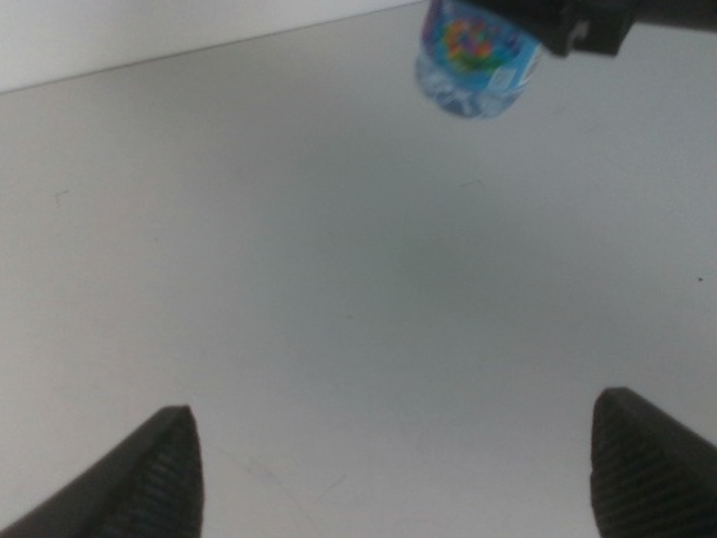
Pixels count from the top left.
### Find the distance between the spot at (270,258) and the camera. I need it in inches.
17 in from the camera.

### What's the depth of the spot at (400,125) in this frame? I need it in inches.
It's about 20 in away.

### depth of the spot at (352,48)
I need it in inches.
Its depth is about 22 in.

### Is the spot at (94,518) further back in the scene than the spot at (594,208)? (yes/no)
no

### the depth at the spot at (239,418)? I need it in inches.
Roughly 14 in.

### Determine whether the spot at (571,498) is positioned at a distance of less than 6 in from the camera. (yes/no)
no

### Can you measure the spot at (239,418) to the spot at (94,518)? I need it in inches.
That's roughly 11 in.

